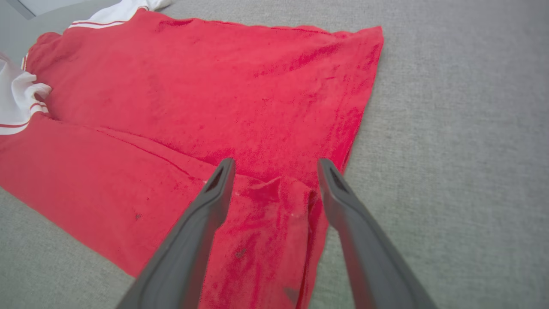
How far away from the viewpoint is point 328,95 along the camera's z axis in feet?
0.52

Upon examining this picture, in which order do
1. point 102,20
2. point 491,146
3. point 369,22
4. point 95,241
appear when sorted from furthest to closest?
point 102,20 → point 369,22 → point 95,241 → point 491,146

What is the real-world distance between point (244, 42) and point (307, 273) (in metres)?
0.21

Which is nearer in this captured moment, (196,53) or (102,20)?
(196,53)

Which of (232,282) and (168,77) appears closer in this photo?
(232,282)

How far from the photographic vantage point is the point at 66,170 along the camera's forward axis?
0.569 ft

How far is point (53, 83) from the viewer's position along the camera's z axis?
0.25 meters

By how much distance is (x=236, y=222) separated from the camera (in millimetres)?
129

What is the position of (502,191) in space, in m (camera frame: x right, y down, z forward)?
(0.134, 0.023, 0.116)

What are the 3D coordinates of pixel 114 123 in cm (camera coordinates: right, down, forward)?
(-14.4, -2.5, 18.9)

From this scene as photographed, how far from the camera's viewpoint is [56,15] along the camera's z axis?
42.0 cm

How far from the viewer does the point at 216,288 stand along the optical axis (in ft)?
0.38

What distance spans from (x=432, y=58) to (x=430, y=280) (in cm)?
16.1

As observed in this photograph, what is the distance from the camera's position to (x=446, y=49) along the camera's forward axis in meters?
0.17

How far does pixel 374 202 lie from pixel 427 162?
0.04m

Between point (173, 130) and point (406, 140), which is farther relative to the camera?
point (173, 130)

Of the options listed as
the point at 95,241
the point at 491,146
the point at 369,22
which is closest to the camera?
the point at 491,146

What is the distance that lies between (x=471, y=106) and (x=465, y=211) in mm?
76

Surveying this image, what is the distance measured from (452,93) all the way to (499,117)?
0.03 m

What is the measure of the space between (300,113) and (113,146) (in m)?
0.16

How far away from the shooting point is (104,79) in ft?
0.74

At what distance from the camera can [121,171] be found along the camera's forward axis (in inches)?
6.34

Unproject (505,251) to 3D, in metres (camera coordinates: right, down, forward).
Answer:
(0.124, 0.053, 0.104)
